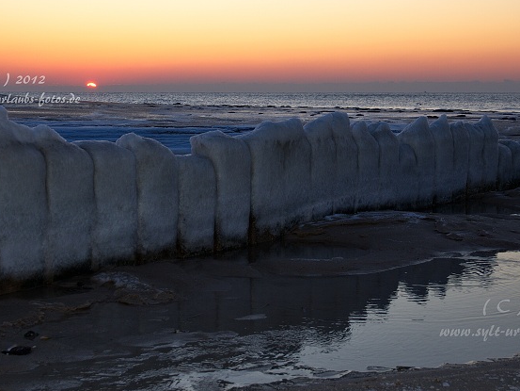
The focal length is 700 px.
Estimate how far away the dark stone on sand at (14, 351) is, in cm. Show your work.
Edges: (0, 351), (32, 351)
Actual size ≈ 18.4 cm
Apparent size = 32 − 0 = 32 px
Depth = focal length × actual size ÷ apparent size = 700 × 18.4 ÷ 32 = 402.5 cm
